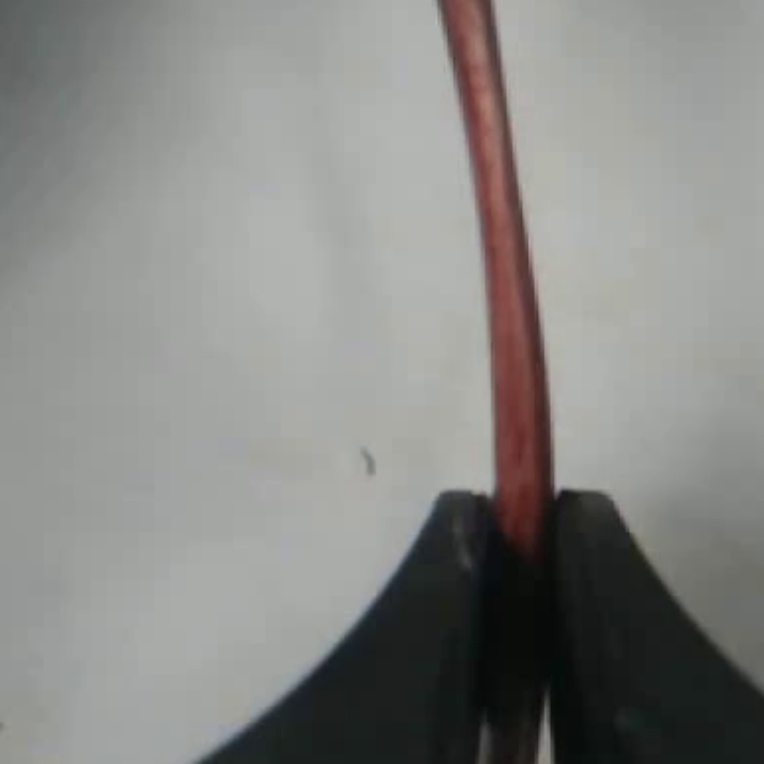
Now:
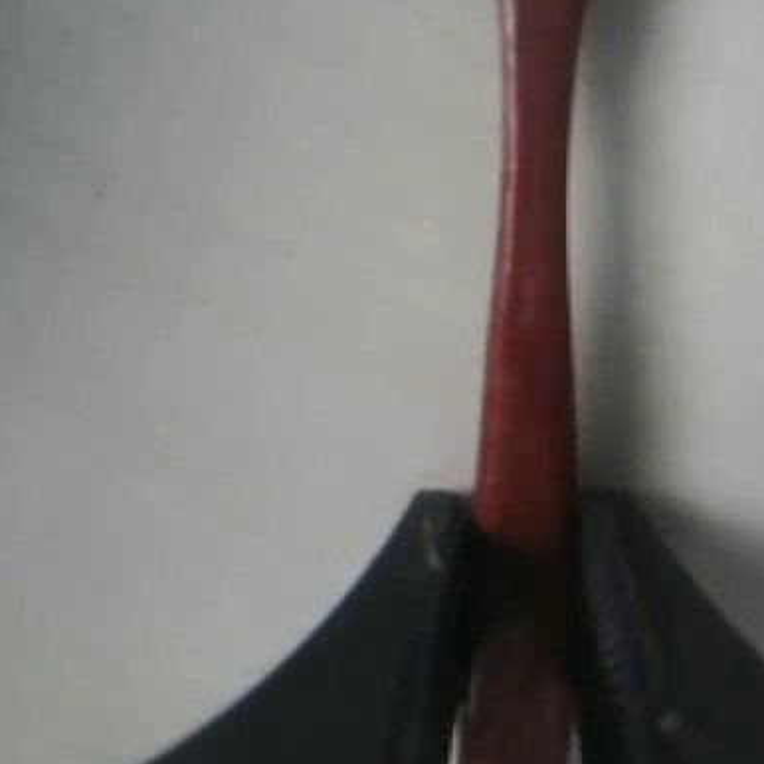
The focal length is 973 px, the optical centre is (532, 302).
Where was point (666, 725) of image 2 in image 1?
on the gripper
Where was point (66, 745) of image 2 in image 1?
[233, 448]
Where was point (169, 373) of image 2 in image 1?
[283, 134]
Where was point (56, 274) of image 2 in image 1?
[192, 64]
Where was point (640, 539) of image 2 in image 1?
on the gripper
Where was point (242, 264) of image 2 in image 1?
[327, 46]
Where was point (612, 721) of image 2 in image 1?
on the gripper
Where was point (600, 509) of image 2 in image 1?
on the gripper
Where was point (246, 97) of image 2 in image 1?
out of view
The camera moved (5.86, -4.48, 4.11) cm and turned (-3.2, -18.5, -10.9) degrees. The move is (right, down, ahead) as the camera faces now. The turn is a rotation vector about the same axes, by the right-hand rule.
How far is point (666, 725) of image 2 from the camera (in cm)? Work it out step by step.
Match in image 1: it moves with the camera, so can't triangulate
Estimated depth ≈ 7.0 cm
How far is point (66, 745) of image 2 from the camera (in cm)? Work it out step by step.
Match in image 1: (233, 448)
Lens distortion: small
Corrected for the turn = (233, 448) rotated by (3.2, 18.5, 10.9) degrees = (539, 360)
Disparity in x = 539 − 66 = 473 px
Pixels from centre = 539 − 532 = 7 px
Depth = (focal length × move right − pixels from centre × move ahead) / disparity = (973 × 5.86 − 7 × 4.11) / 473 = (5701.78 − 28.77) / 473 = 5673.01 / 473 = 12.0 cm
